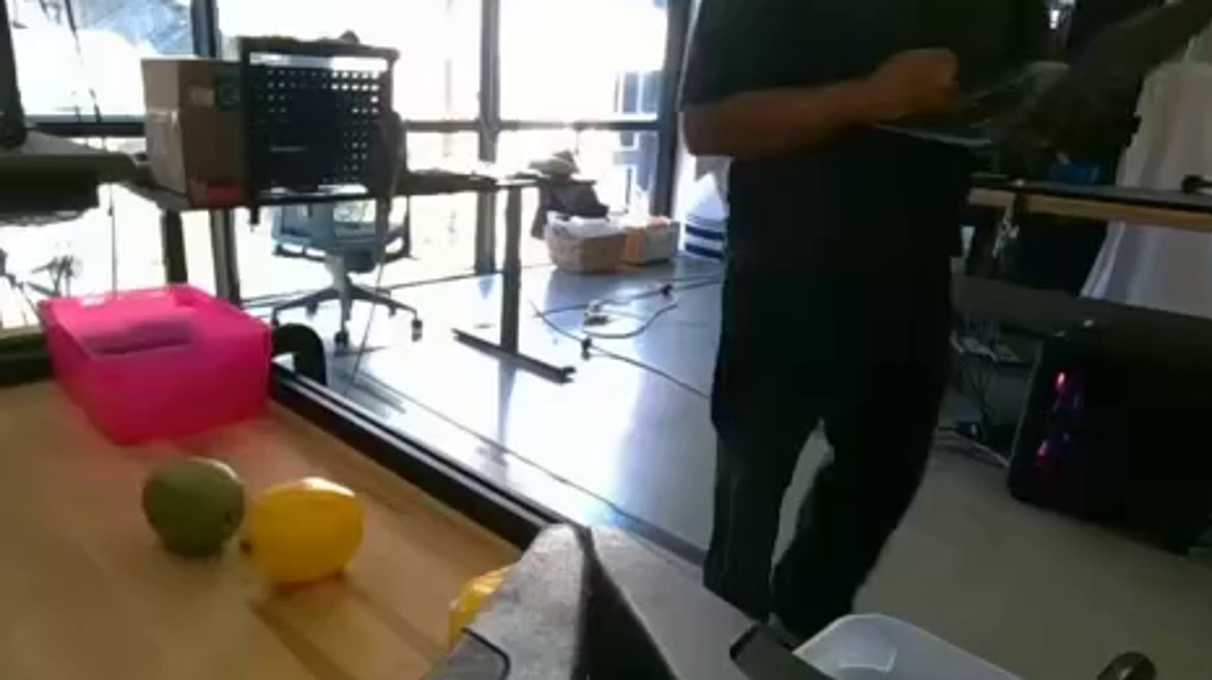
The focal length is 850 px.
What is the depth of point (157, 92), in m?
2.372
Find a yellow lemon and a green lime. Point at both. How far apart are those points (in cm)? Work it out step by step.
Yellow lemon: pixel (301, 540), depth ≈ 40.5 cm
Green lime: pixel (196, 491), depth ≈ 43.6 cm
Difference in the image plane ≈ 6.5 cm
Depth difference = 43.6 − 40.5 = 3.1 cm
Distance = √(difference in the image plane² + depth difference²) = √(6.5² + 3.1²) = 7.2 cm
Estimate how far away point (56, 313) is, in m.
0.625
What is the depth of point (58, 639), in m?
0.374
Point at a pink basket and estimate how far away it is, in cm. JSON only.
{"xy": [144, 399], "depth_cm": 56.5}
